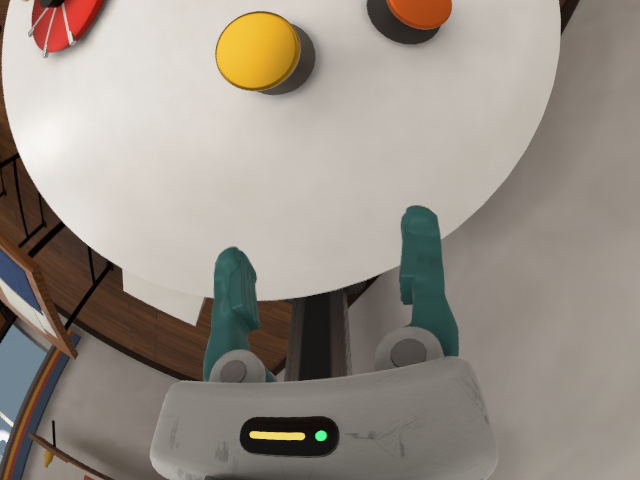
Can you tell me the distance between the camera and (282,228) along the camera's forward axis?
40.3 cm

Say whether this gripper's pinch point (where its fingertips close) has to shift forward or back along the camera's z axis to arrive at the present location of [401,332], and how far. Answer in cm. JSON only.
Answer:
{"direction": "back", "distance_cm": 5.8}

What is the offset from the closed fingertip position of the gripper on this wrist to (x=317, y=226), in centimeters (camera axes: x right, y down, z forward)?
(-0.5, -2.3, 27.7)

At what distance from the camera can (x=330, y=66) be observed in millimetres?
267

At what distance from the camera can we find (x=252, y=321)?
0.10 metres

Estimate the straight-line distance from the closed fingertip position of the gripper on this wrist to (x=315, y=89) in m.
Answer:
0.25

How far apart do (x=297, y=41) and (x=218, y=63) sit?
71 millimetres

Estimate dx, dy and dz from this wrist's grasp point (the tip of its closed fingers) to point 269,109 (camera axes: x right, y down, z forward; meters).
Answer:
(-0.066, -0.168, 0.176)

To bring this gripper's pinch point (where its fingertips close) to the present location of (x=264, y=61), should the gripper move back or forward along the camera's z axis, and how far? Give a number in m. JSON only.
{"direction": "forward", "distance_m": 0.059}

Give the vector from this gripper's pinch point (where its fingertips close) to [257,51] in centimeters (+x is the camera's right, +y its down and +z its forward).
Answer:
(-5.4, -16.1, 5.4)

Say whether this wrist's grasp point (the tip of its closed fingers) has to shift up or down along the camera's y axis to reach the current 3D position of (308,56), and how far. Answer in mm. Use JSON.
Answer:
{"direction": "up", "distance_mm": 217}

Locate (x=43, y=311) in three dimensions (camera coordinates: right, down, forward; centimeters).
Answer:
(-124.8, 32.3, 66.9)

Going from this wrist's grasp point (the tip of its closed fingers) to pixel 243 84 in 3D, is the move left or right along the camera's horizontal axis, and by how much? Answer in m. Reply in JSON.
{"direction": "left", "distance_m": 0.068}

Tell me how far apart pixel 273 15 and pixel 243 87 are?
0.231ft

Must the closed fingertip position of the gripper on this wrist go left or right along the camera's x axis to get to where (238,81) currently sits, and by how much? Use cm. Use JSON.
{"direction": "left", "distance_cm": 7.3}

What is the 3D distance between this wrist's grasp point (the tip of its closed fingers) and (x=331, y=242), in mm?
294

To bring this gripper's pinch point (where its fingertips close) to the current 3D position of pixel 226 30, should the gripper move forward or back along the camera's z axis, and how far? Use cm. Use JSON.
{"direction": "forward", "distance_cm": 4.0}

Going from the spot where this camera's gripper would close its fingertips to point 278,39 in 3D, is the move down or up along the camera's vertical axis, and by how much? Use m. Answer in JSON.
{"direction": "up", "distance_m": 0.169}

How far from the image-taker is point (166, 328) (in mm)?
1894

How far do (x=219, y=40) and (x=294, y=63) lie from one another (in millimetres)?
72
